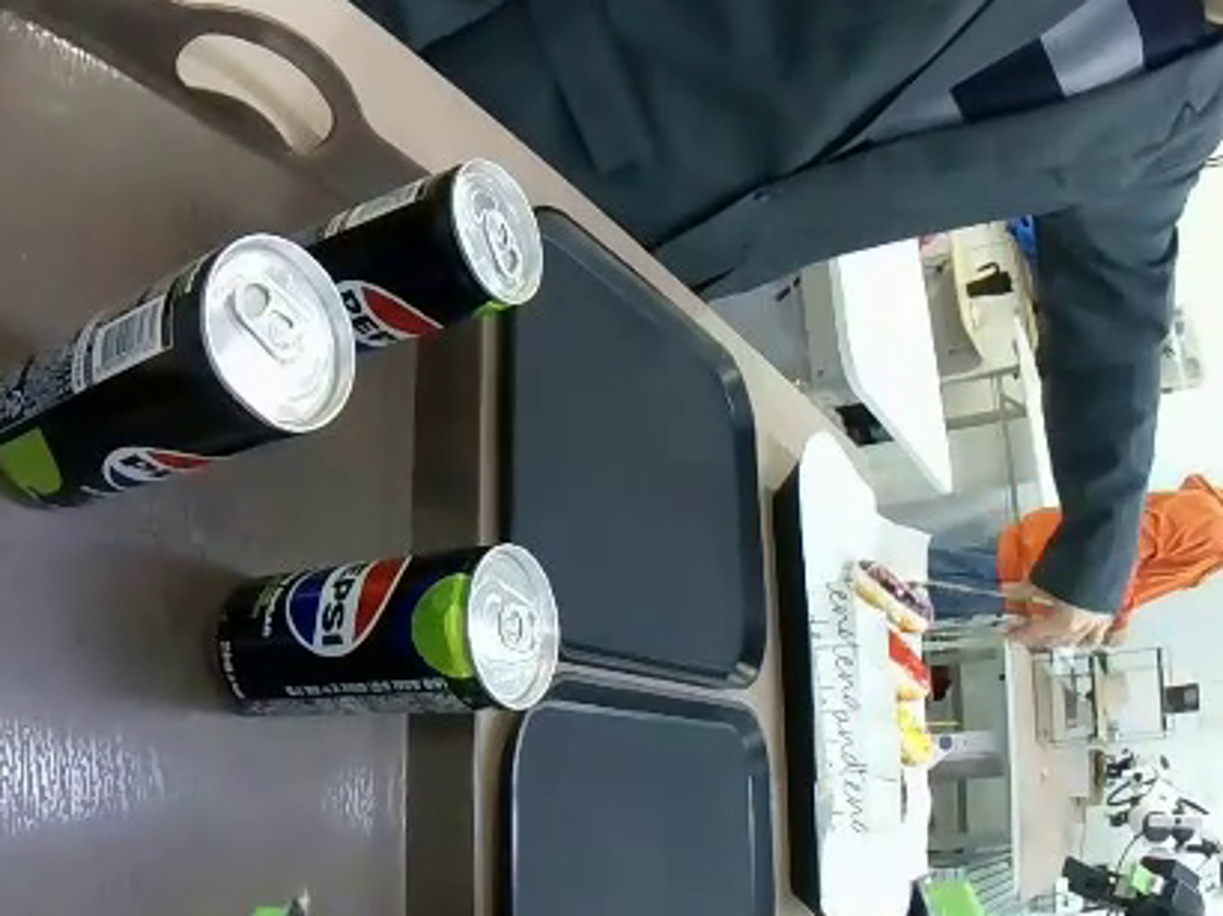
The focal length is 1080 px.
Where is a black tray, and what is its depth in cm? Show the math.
Pixel: (630, 410)
Endpoints: (628, 270), (640, 673)
Apparent span = √((640 − 628)² + (673 − 270)²) = 403 px
Physical span ≈ 26.4 cm
Depth = focal length × physical span ÷ apparent span = 1080 × 26.4 ÷ 403 = 70.7 cm
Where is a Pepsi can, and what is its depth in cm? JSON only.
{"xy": [442, 249], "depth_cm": 33.5}
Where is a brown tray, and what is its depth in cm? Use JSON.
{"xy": [52, 830], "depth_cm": 31.1}
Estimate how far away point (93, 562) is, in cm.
33.9
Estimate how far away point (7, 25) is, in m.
0.317
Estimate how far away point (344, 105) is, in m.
0.435
